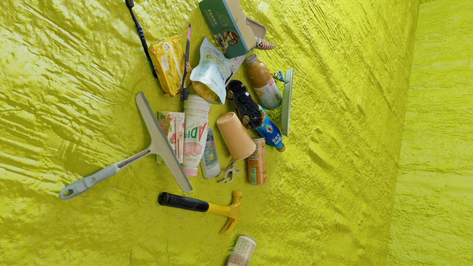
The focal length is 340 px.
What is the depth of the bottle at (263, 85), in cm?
105.8
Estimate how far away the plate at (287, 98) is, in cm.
112.4
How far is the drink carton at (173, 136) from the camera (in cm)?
79.2
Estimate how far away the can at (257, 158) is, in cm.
105.2
